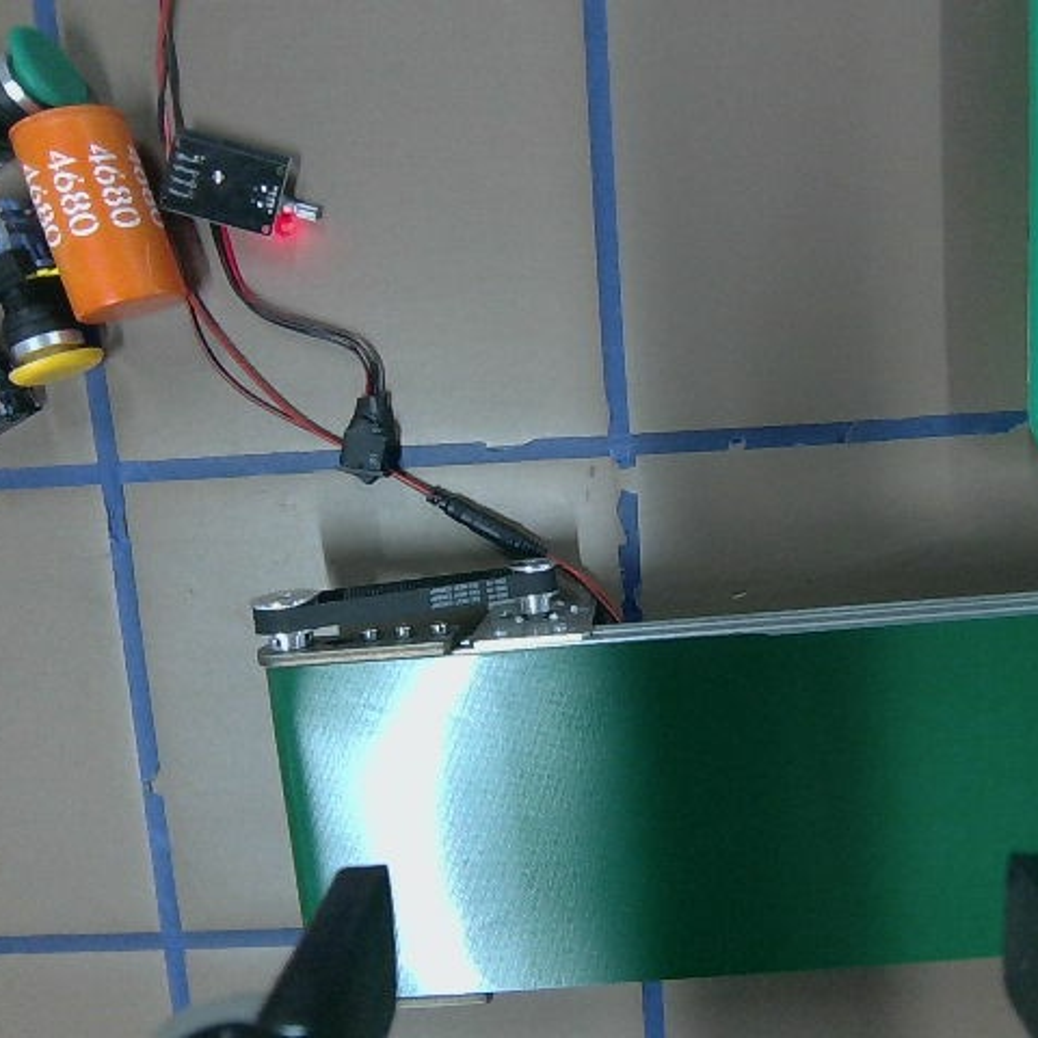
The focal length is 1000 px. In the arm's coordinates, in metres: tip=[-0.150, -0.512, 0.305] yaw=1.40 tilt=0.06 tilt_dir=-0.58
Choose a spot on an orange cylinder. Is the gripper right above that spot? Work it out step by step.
Orange cylinder: at (81, 163)
Going straight down, the gripper lands at: (656, 536)
Offset right in the image ≈ -0.238 m
Offset up in the image ≈ 0.165 m
Image right, in the arm's axes = (cos(yaw), sin(yaw)) = (cos(1.40), sin(1.40)) = (0.170, 0.985)
Image up, in the arm's axes = (-sin(yaw), cos(yaw)) = (-0.985, 0.170)
Move = offset right · image right + offset up · image up = -0.238 · (0.170, 0.985) + 0.165 · (-0.985, 0.170) = (-0.203, -0.206) m
Goal = tip + move = (-0.150, -0.512) + (-0.203, -0.206) = (-0.353, -0.718) m
Length of the move = √((-0.203)² + (-0.206)²) = 0.289 m
Lined up (within 0.02 m)? 0.289 ≥ 0.02, so no
